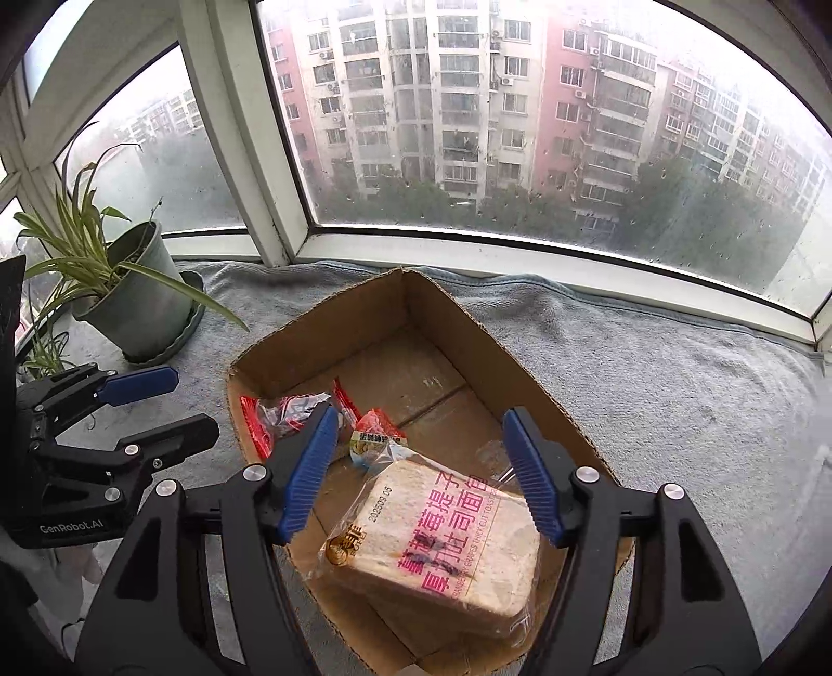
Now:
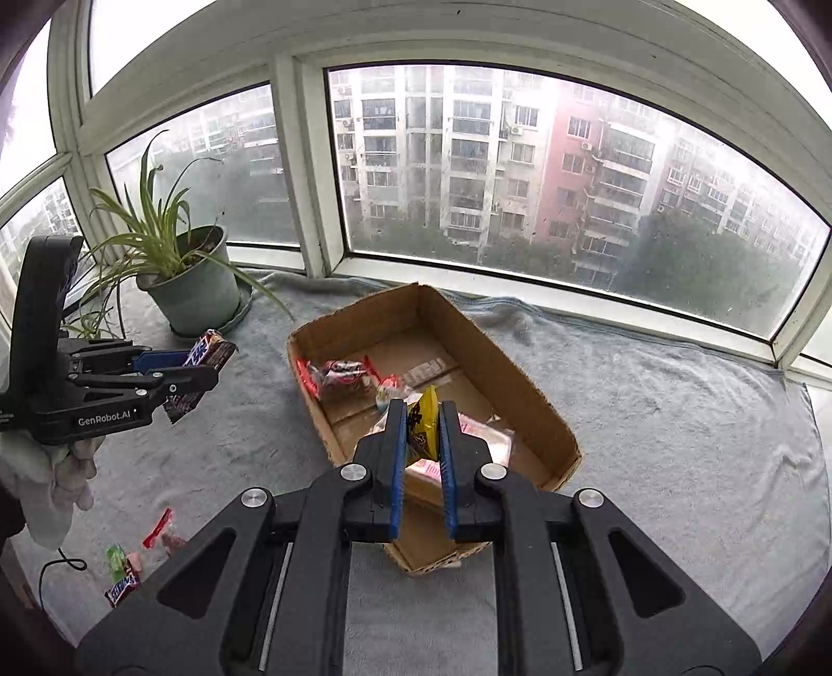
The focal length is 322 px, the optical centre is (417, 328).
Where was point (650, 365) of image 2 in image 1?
[703, 358]
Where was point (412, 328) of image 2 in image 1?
[399, 330]
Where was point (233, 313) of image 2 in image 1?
[183, 325]
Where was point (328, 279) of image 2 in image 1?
[291, 267]
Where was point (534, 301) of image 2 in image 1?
[557, 277]
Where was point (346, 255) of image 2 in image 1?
[312, 232]
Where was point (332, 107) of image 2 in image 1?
[266, 47]
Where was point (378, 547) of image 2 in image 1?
[374, 632]
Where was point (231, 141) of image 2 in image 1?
[161, 117]
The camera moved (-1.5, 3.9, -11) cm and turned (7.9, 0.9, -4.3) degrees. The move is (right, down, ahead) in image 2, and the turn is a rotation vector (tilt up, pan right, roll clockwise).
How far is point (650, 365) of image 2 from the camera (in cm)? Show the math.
Match in image 1: (703, 358)
Lens distortion: too large to triangulate
Estimated depth ≈ 34.9 cm
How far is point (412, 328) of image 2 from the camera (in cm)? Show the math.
Match in image 1: (399, 330)
Lens distortion: small
Without the rotation = (399, 330) rotated by (-7.9, -0.9, 4.3) degrees = (392, 373)
Shift in y = 373 - 328 = 45 px
Pixels from centre = 373 - 328 = 45 px
Depth = (focal length * move down - pixels from centre * move ahead) / shift = (322 * 3.9 - 45 * (-11)) / 45 = (1255.8 - (-495)) / 45 = 1750.8 / 45 = 38.9 cm
